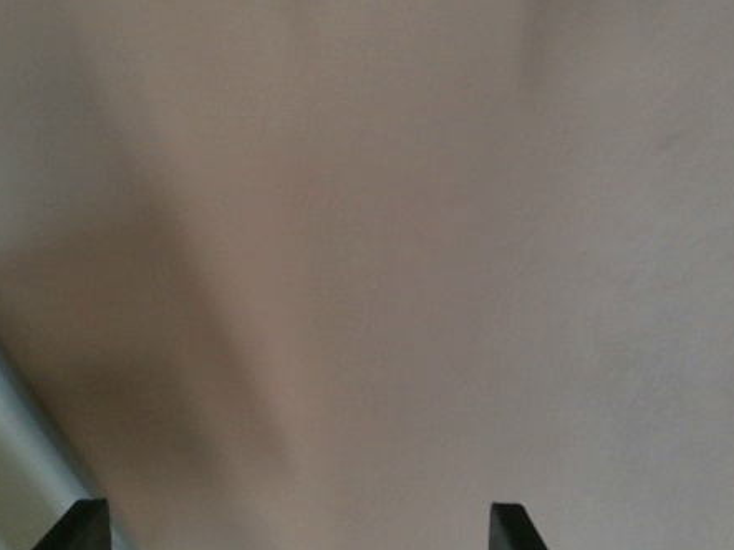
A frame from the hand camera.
> Give the depth of the spot at (40, 88) relative to the camera. In centimeters, please.
The z-distance from the camera to the spot at (40, 88) is 34.2 centimeters.
> Which one is more distant from the lens: the spot at (35, 22) or the spot at (47, 239)?
Of the pair the spot at (35, 22) and the spot at (47, 239), the one farther out is the spot at (47, 239).
> How far from the camera would you say the spot at (647, 338) is? In centimeters, please.
From the lens, the spot at (647, 338) is about 29.1 centimeters away.
> Figure out whether the spot at (348, 479) or the spot at (285, 57) is nearer the camera.
Depth-wise, of the spot at (285, 57) and the spot at (348, 479), the nearer is the spot at (285, 57).
> Compute the norm of the vector from the spot at (285, 57) to the spot at (716, 327). In centimeters, please.
The segment joining the spot at (285, 57) and the spot at (716, 327) has a length of 22.1 centimeters.
> Work out how far the spot at (716, 327) is from the camera's viewpoint. In centimeters, please.
Relative to the camera, the spot at (716, 327) sits at a depth of 27.8 centimeters.
